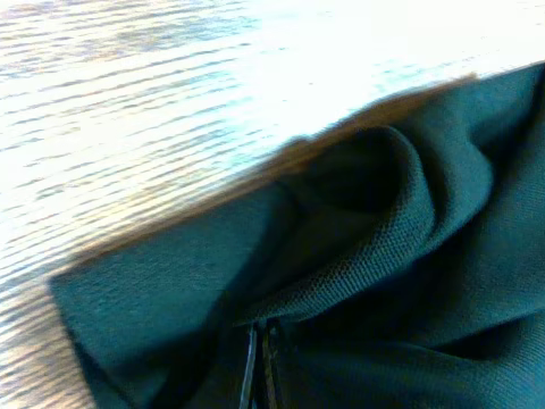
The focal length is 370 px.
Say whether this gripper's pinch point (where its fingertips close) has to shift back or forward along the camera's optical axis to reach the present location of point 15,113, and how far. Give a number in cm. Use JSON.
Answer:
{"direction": "back", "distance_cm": 2.3}

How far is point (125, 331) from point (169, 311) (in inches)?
0.41

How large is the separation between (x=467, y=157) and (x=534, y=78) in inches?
2.41

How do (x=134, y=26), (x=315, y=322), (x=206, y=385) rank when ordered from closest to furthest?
(x=206, y=385), (x=134, y=26), (x=315, y=322)

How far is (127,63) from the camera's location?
3.23 inches

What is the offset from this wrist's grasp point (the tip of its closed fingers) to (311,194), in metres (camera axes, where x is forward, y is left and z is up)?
(0.010, -0.015, 0.037)

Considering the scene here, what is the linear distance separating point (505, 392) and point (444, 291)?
3.2 centimetres

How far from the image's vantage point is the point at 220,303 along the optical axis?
0.300 ft

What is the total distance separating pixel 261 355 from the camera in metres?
0.08

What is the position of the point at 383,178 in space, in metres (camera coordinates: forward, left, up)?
(0.106, -0.031, 0.007)

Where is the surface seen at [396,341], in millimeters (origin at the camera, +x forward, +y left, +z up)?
(109, -37, -40)

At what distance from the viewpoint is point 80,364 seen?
0.08 meters

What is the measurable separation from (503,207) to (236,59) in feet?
0.32

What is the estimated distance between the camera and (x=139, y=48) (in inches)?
3.27

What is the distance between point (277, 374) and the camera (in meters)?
0.07

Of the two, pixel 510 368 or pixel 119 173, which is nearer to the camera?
pixel 119 173

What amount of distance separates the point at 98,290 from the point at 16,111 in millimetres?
40

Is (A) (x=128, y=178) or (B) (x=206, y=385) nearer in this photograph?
(B) (x=206, y=385)

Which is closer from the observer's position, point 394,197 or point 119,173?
point 119,173

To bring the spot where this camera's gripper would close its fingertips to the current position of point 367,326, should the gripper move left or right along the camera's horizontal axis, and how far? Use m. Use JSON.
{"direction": "right", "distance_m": 0.032}

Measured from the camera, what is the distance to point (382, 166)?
0.11m

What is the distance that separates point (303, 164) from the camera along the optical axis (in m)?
0.11

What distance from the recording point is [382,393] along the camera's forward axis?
0.337 feet

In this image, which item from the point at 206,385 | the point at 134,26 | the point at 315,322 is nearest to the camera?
the point at 206,385

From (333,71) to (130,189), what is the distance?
0.07 meters

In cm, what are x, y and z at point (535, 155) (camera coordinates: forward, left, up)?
(13.0, -9.2, 1.7)

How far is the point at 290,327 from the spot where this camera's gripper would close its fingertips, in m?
0.009
